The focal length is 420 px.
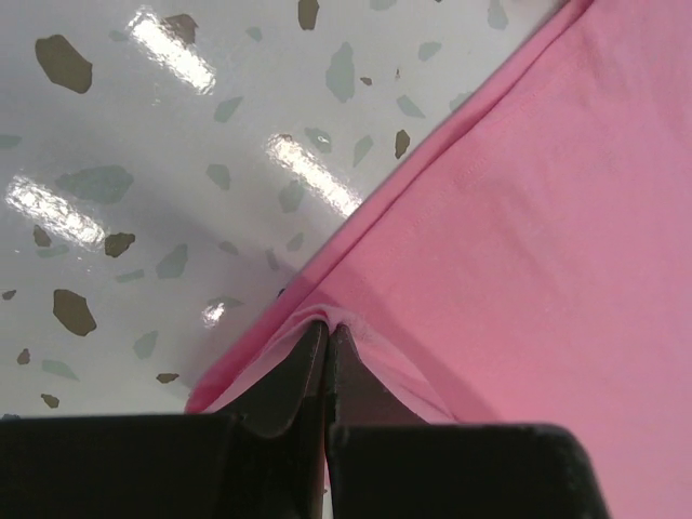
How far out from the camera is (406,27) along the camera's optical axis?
0.177 meters

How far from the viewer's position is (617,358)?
0.919 feet

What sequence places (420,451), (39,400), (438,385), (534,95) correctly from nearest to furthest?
(420,451)
(39,400)
(534,95)
(438,385)

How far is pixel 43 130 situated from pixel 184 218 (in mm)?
55

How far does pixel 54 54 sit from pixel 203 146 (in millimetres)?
55

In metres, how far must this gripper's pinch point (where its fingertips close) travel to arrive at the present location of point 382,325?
0.070

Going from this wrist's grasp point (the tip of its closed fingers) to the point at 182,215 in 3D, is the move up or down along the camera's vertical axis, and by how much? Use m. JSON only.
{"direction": "up", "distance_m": 0.043}

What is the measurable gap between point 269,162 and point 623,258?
220 millimetres

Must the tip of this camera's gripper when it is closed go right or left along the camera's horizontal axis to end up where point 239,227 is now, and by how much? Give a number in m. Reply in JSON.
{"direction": "left", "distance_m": 0.040}

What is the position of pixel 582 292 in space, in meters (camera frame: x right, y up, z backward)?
(0.138, -0.018, -0.253)

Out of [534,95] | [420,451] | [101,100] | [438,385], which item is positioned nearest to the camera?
[420,451]

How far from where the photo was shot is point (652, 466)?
32.8 cm

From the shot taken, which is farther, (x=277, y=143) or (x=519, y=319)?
(x=519, y=319)

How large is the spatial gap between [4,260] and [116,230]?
0.039m

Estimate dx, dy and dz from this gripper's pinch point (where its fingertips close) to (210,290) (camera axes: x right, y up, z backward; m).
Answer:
(-0.053, 0.013, -0.033)

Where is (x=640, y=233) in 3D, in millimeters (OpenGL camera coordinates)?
(176, 18, -255)

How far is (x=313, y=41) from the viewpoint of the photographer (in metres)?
0.167

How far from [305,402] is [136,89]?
135mm

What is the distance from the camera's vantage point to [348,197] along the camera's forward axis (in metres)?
0.189

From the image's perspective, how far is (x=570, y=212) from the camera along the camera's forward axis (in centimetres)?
23.3

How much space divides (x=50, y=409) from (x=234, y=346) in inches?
3.06

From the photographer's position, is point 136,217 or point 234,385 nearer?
point 136,217

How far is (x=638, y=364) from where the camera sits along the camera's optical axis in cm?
28.9

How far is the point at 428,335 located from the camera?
0.738ft

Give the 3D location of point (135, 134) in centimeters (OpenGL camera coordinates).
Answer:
(-8.1, 4.8, -15.6)

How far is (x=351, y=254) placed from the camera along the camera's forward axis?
198mm
